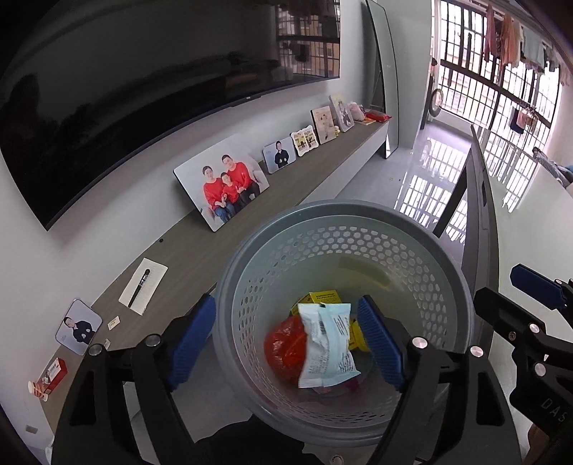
closer to viewer the red plastic bag seen at (285, 345) vs the large TV seen at (143, 89)	the red plastic bag
depth of the pen seen at (136, 293)	21.6 in
camera range to the grey perforated waste basket seen at (412, 229)	9.4 in
depth at the spot at pixel (379, 209)	10.0 in
sensor-to-spot at pixel (317, 199) distance	35.8 in
nearest pick (the spot at pixel (462, 324), the spot at pixel (311, 261))	the spot at pixel (462, 324)
sensor-to-spot at pixel (243, 410) distance	24.9 in
